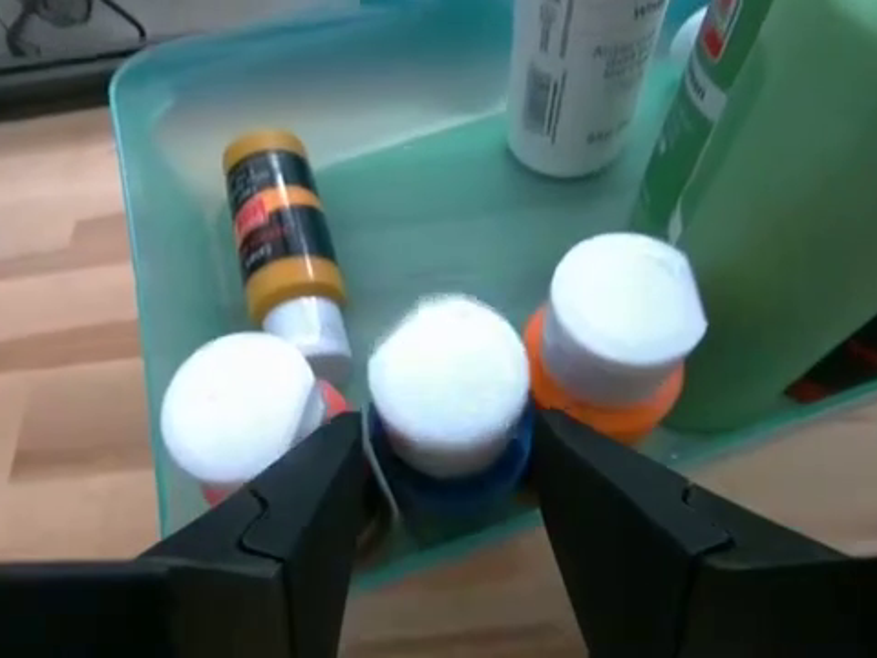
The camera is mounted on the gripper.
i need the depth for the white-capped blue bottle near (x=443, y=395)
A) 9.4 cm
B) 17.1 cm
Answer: A
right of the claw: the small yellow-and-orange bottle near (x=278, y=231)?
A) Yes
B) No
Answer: B
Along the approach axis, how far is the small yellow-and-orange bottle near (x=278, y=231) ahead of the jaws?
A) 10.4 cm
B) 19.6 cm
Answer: A
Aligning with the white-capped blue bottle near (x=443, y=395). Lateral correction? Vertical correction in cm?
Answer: Left 0.4 cm, up 1.3 cm
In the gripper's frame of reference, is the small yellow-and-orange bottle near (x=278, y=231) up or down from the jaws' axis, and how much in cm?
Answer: Up 1.6 cm
